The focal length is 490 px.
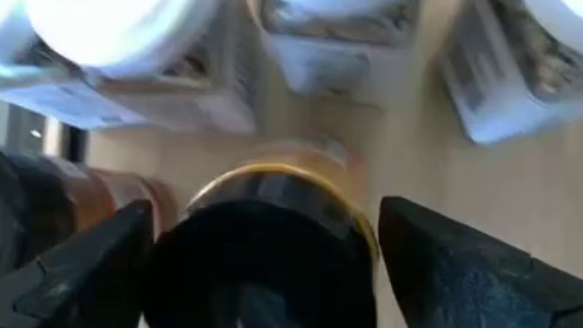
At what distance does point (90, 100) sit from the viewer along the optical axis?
0.155 m

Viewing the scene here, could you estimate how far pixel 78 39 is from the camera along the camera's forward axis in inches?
4.15

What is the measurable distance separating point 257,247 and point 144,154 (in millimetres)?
141

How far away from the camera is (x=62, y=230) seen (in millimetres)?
122

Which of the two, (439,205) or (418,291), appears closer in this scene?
(418,291)

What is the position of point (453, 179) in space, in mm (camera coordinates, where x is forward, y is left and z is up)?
(193, -60, -6)

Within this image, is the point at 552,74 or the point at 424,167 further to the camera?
the point at 424,167

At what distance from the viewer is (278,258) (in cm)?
7.8

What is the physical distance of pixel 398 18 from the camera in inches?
4.82

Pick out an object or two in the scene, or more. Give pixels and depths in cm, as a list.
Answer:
- black-lidded orange jar [260, 288]: 7.8 cm

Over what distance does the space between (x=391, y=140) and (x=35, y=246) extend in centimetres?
13.4

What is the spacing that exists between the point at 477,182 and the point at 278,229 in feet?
0.441

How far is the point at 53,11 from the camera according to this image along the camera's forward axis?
0.344ft

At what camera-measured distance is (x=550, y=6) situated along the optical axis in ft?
0.329

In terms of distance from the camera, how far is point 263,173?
0.094 meters

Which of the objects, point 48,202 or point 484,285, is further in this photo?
point 48,202

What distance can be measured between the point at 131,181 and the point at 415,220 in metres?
0.123

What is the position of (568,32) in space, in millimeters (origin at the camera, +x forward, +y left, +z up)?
(103, -55, 26)
